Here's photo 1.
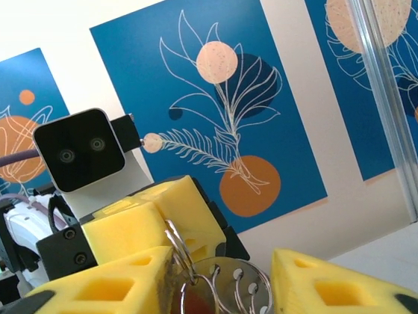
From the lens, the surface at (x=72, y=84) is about 0.713 metres away.
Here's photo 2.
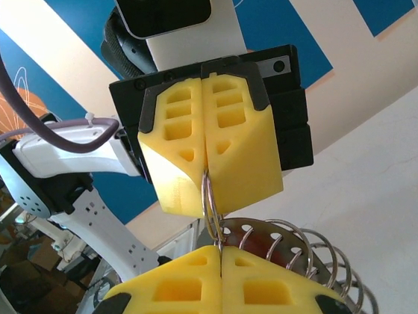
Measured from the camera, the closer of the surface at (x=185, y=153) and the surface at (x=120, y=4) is the surface at (x=185, y=153).
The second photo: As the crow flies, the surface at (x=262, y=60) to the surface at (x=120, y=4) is 0.074 metres.
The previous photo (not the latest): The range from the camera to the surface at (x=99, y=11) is 0.699 metres.
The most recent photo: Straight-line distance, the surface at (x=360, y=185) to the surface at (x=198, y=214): 0.528 metres.
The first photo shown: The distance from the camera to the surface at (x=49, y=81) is 0.709 metres.
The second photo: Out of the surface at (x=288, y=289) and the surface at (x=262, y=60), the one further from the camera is the surface at (x=262, y=60).
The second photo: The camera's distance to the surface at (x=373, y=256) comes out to 0.417 metres.
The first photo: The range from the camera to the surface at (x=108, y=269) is 0.075 metres.
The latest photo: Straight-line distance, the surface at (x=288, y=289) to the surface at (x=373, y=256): 0.431 metres.
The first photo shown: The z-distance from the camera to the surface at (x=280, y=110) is 0.750 metres.
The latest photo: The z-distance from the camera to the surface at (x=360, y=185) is 0.537 metres.
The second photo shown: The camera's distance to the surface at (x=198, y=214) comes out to 0.094 metres.
